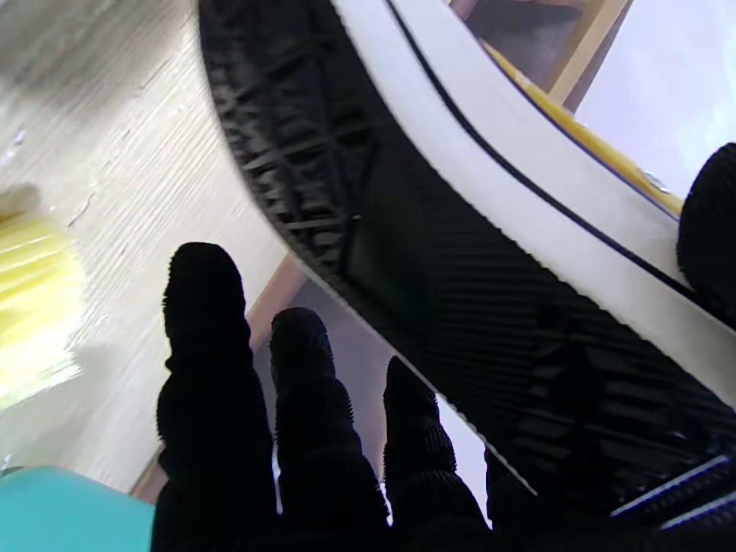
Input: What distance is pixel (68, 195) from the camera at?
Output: I'd estimate 6.8 in.
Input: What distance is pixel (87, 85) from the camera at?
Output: I'd estimate 6.0 in.
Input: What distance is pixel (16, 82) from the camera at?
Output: I'd estimate 5.2 in.
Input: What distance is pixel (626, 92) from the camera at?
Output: I'd estimate 20.0 in.
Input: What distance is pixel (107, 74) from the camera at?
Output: I'd estimate 6.2 in.
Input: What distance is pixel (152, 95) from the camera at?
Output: I'd estimate 7.2 in.
